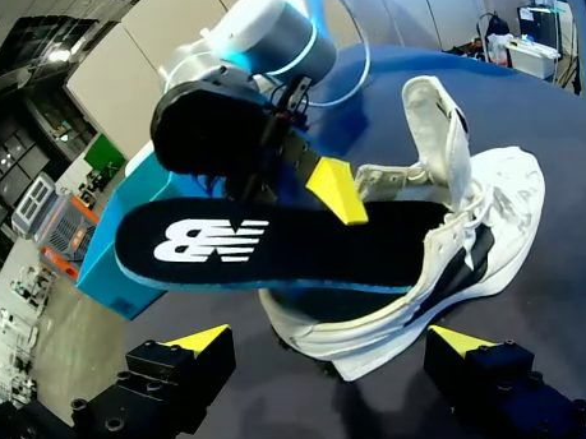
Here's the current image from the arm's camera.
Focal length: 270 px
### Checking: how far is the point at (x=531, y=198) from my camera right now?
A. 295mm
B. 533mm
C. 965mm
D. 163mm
D. 163mm

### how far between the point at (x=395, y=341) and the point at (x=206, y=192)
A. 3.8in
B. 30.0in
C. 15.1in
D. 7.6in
C. 15.1in

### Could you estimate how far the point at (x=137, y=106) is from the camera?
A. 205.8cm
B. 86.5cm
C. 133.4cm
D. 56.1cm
A. 205.8cm

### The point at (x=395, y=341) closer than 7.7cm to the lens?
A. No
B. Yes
A. No

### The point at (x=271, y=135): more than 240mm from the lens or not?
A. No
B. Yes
A. No

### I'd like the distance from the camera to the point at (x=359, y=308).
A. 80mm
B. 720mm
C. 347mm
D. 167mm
D. 167mm

